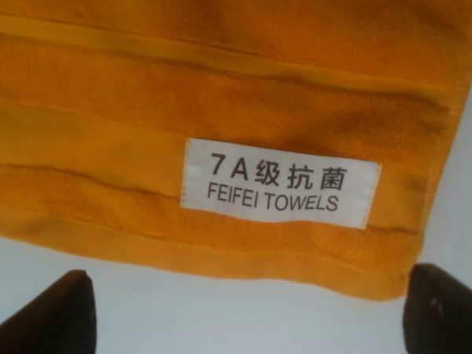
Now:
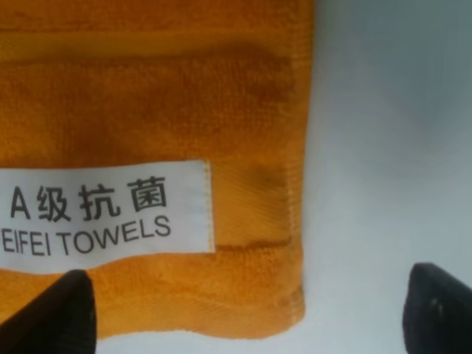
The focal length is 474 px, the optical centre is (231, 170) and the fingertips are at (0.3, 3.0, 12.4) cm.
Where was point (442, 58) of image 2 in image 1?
out of view
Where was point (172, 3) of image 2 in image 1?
[380, 59]
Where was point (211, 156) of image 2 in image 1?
[384, 161]
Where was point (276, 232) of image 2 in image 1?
[412, 224]
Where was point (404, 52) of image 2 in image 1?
out of view
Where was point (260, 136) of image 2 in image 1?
[421, 155]
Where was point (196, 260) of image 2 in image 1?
[348, 233]
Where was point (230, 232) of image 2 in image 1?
[380, 217]
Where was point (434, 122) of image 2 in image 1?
out of view
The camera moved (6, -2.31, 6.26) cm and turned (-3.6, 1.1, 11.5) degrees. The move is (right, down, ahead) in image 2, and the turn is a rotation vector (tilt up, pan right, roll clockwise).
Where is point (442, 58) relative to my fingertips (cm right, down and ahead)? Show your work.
Same point in image 1: out of view, so can't triangulate
Depth by eye ≈ 13.4 cm
Right of the camera = (x - centre x) * depth / focal length = (442 - 231) * 13.4 / 474 = 6.0 cm
Down from the camera = (y - centre y) * depth / focal length = (58 - 170) * 13.4 / 474 = -3.2 cm
Offset = (right, down, depth) - fingertips = (6.0, -3.2, 13.4) - (0.3, 3.0, 12.4) = (5.7, -6.2, 1.0) cm
Between the fingers? no
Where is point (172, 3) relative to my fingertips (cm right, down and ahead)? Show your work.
Same point in image 1: (380, 59)
Lens distortion: small
With the camera's turn undone = (380, 59) rotated by (3.6, -1.1, -11.5) degrees = (344, 1)
Parallax in x = 344 - 172 = 172 px
Pixels from centre = 344 - 231 = 113 px
Depth = (focal length * move right - pixels from centre * move ahead) / parallax = (474 * 6 - 113 * 6.26) / 172 = (2844 - 707.38) / 172 = 2136.62 / 172 = 12.4 cm
Right of the camera = (x - centre x) * depth / focal length = (172 - 231) * 12.4 / 474 = -1.5 cm
Down from the camera = (y - centre y) * depth / focal length = (3 - 170) * 12.4 / 474 = -4.4 cm
Offset = (right, down, depth) - fingertips = (-1.5, -4.4, 12.4) - (0.3, 3.0, 12.4) = (-1.8, -7.4, 0.0) cm
Between the fingers? no
